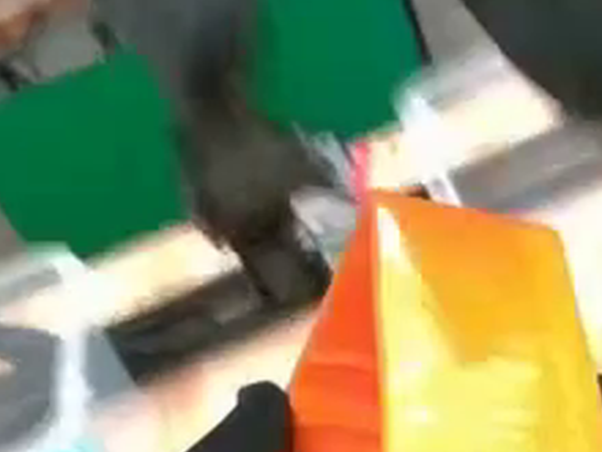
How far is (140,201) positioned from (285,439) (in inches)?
65.28

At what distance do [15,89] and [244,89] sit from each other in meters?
1.612

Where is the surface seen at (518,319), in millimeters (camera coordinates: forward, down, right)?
(90, 10, 23)

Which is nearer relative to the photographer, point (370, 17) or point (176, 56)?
point (176, 56)

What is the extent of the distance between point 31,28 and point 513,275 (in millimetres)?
1616

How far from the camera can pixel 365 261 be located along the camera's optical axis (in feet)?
0.318

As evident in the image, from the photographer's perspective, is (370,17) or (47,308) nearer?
(47,308)

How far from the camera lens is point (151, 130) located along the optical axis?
65.02 inches

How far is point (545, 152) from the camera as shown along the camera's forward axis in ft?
2.373

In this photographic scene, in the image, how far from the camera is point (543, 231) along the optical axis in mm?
101

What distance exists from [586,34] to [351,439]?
0.043m

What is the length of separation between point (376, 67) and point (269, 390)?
5.167 feet

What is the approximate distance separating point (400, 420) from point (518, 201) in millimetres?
637

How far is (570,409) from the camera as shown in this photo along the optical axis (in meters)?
0.083

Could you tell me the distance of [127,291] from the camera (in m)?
0.803

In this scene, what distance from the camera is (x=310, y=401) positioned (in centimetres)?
9.5

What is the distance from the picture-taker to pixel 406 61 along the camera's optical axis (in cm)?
165.7

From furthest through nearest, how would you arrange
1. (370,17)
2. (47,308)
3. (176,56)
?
(370,17) > (47,308) > (176,56)

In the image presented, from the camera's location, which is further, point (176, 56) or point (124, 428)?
point (124, 428)

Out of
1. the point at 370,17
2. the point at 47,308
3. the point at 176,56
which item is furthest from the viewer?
the point at 370,17

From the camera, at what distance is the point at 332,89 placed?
1.638m

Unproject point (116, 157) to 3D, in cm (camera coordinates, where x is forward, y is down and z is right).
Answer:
(166.4, -12.2, -33.0)

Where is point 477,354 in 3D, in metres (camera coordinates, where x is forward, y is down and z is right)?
(0.086, 0.013, 0.017)
